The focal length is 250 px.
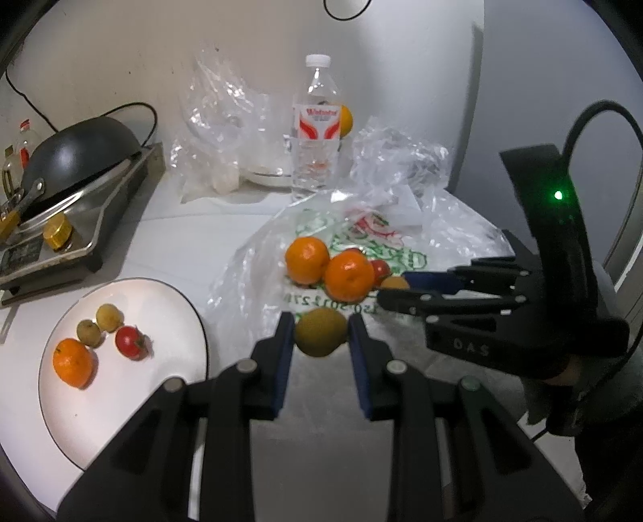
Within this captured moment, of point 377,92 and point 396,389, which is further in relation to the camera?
point 377,92

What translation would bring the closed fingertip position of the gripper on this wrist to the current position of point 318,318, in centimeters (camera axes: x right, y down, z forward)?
(0.0, -0.8, -2.2)

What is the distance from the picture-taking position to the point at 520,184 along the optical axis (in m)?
0.074

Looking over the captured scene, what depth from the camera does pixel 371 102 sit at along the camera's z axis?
1.939 ft

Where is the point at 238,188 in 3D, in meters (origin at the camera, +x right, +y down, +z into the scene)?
(-0.143, -0.128, 0.412)

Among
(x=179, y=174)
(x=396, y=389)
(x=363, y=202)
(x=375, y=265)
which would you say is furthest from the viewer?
(x=179, y=174)

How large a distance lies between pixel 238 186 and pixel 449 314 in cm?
38.3

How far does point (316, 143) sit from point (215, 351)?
262mm

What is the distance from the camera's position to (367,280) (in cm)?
21.0

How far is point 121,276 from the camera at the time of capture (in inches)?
8.82

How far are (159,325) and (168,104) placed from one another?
54.8 cm

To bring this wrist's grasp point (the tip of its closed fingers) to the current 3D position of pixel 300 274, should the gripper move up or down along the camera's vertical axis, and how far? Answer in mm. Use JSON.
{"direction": "up", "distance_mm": 22}

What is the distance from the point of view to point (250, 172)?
37.5 cm

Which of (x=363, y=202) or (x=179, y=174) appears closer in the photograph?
(x=363, y=202)

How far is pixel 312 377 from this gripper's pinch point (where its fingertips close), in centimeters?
6.3

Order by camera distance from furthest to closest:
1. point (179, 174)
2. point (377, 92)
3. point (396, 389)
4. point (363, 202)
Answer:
point (377, 92) → point (179, 174) → point (363, 202) → point (396, 389)

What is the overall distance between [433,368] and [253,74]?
0.655m

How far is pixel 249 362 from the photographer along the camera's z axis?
77mm

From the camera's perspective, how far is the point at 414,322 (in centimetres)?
20.9

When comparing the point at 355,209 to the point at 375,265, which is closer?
the point at 375,265

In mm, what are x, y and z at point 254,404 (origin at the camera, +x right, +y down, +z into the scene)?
(-20, 45, 64)

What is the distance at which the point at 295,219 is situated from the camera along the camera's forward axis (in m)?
0.267

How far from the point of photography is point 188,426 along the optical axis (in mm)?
55

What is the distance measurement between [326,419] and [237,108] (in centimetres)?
33.9

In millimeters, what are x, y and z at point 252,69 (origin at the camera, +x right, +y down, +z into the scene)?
(-159, -458, 447)

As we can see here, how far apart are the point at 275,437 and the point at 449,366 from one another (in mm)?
147

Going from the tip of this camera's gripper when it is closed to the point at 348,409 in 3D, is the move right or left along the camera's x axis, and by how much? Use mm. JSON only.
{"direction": "right", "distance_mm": 20}
